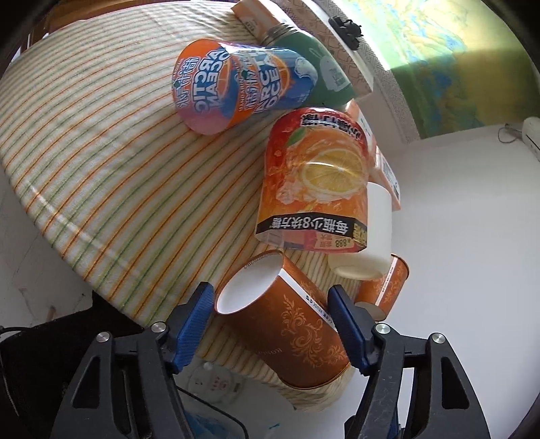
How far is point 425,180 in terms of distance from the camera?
1.128m

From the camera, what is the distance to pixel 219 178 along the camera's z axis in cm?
14.7

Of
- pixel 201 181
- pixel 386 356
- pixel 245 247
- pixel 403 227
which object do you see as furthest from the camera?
pixel 403 227

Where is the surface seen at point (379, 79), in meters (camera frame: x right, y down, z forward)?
(0.804, -1.121, 1.085)

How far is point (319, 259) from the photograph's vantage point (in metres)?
0.225

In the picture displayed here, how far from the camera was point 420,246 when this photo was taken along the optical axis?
0.888 m

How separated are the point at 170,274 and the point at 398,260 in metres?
0.293

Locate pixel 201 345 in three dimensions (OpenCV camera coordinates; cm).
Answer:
(-4.7, 7.8, 11.9)

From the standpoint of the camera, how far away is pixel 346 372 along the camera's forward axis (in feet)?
0.777

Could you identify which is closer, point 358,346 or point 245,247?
point 358,346

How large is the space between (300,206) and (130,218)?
3.93 inches

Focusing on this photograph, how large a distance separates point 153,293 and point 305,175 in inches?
4.54

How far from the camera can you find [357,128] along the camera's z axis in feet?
0.437

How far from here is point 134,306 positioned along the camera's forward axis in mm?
94

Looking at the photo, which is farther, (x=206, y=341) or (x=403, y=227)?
(x=403, y=227)

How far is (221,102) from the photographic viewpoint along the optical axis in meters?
0.103

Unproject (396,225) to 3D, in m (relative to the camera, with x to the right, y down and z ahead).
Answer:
(0.748, -0.027, 1.089)

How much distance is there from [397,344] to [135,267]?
13.4 centimetres

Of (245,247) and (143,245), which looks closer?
(143,245)

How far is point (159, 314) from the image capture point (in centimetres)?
10.4

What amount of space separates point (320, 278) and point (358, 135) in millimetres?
153

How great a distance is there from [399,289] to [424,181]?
1.304m

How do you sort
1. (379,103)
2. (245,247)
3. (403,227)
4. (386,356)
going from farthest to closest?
1. (379,103)
2. (403,227)
3. (245,247)
4. (386,356)
